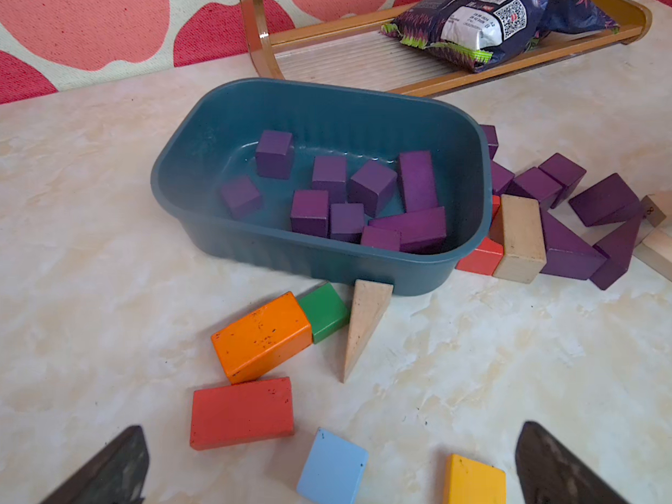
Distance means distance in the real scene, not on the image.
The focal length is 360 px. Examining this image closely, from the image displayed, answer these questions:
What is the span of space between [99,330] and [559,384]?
1.051ft

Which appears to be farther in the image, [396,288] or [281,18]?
[281,18]

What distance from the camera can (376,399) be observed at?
0.240 meters

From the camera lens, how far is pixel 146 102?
1.370 feet

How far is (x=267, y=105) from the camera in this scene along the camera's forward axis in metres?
0.343

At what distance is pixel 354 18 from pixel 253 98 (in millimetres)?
241

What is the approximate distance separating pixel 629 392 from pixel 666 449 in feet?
0.103

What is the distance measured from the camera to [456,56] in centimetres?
41.1

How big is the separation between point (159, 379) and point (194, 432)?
0.050m

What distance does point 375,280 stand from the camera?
0.259 meters

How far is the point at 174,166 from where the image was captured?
284mm

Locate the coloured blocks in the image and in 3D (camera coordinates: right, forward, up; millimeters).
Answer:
[260, 336], at (-48, 232, -49)

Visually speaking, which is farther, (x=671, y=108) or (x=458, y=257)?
(x=671, y=108)

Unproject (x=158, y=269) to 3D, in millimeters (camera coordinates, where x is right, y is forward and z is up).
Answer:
(-144, 293, -13)

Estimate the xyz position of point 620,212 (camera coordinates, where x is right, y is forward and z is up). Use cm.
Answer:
(23.6, 30.8, 3.1)

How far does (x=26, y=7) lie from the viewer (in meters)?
0.394

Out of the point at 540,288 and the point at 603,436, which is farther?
the point at 540,288

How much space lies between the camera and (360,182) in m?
0.303
